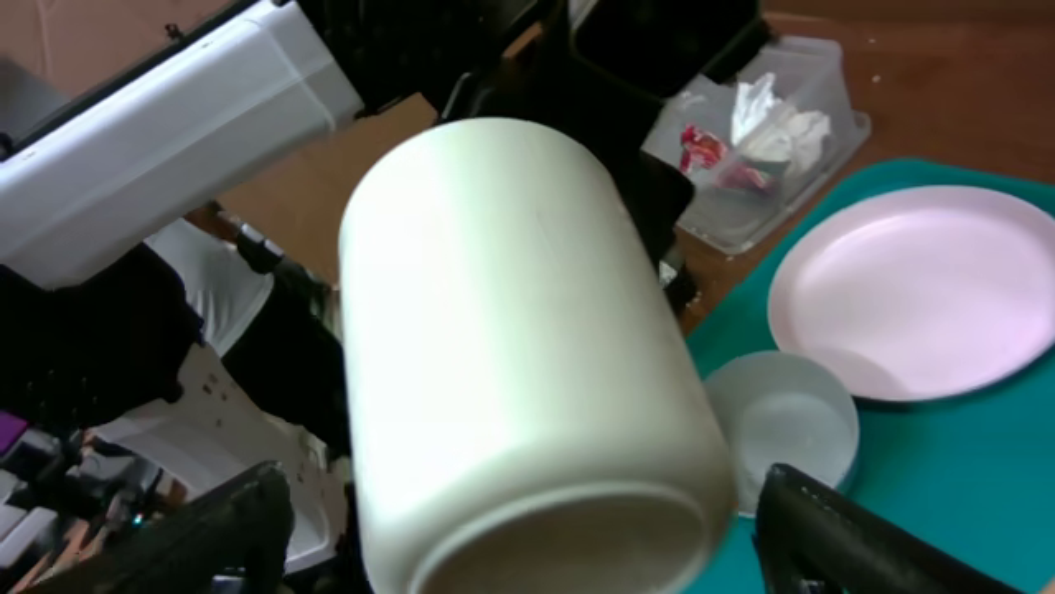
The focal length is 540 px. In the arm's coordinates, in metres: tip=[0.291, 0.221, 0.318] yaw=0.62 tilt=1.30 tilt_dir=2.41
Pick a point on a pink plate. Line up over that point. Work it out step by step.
Pink plate: pixel (907, 291)
Going straight down, the gripper lands at: (521, 491)
Gap right in the image ≈ 0.119 m
Gap up in the image ≈ 0.248 m
Image right, in the arm's axes = (cos(yaw), sin(yaw)) = (cos(0.62), sin(0.62)) = (0.814, 0.581)
Image up, in the arm's axes = (-sin(yaw), cos(yaw)) = (-0.581, 0.814)
Move = gap right · image right + gap up · image up = 0.119 · (0.814, 0.581) + 0.248 · (-0.581, 0.814) = (-0.047, 0.271) m
Goal = tip + move = (0.291, 0.221) + (-0.047, 0.271) = (0.244, 0.492) m
Length of the move = √((-0.047)² + 0.271²) = 0.275 m
Already lined up (within 0.02 m)? 0.275 ≥ 0.02, so no
